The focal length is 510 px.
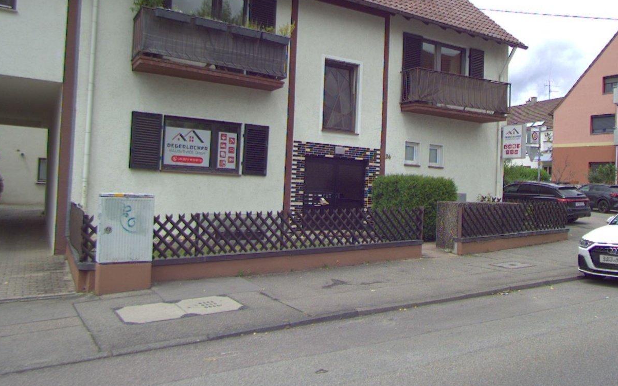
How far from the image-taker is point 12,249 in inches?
438

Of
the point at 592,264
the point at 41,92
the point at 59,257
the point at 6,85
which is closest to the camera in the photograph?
the point at 592,264

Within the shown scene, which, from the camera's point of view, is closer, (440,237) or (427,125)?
(440,237)

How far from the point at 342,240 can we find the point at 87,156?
239 inches

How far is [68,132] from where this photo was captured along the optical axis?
35.9ft

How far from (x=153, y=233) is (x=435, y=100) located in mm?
10759

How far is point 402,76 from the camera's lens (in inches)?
593

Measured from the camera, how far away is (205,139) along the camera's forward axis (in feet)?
41.1

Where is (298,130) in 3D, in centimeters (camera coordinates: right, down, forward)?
(-27, -163, 1365)

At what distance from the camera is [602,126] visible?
3766cm

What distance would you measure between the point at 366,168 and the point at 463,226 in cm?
394

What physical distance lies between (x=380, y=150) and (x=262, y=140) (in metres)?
3.84

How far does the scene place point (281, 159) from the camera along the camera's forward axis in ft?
44.1

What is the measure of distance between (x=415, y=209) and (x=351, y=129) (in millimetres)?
4397

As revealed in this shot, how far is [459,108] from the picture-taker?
50.5 feet

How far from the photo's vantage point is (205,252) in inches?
414

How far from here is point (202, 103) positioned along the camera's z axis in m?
12.3

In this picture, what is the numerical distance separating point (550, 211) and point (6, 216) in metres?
17.1

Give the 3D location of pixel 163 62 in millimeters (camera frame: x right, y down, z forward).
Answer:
(-3152, -2736, 10958)

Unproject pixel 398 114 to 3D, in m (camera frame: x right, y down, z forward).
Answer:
(2.72, -2.30, 15.27)

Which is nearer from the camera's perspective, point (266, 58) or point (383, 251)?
point (383, 251)

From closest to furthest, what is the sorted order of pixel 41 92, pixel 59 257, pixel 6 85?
pixel 59 257 → pixel 6 85 → pixel 41 92

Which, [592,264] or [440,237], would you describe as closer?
[592,264]
